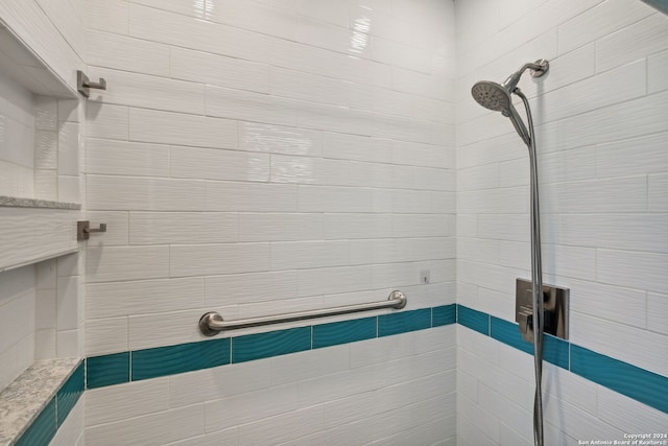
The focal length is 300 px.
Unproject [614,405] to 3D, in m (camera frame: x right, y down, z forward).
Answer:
(0.79, 0.51, 0.85)

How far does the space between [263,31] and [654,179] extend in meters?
1.22

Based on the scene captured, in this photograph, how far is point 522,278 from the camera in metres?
1.09

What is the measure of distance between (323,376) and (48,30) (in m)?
1.26

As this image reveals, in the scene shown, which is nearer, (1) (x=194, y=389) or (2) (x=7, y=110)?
(2) (x=7, y=110)

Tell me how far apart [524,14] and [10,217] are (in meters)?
1.57

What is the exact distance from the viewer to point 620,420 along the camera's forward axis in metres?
0.84

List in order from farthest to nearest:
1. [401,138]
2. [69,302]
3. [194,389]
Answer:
[401,138] → [194,389] → [69,302]

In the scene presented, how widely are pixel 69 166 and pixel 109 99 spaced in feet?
0.73

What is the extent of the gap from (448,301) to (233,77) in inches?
49.0

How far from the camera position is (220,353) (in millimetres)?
995

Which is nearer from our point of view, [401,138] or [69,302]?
[69,302]

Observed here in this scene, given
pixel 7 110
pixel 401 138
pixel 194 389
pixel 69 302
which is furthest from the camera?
pixel 401 138

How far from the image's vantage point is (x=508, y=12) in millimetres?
1137

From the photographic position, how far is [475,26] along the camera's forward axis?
1280 mm

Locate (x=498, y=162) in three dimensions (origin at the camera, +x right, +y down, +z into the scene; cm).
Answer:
(64, -24, 118)

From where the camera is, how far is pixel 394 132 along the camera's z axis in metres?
1.25

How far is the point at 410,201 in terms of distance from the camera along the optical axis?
1.28m

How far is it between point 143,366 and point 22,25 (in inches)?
34.4

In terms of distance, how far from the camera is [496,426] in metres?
1.19

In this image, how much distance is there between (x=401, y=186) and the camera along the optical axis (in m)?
1.26

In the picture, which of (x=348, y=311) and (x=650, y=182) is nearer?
(x=650, y=182)

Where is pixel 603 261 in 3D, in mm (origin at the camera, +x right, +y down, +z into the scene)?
(773, 111, 867)
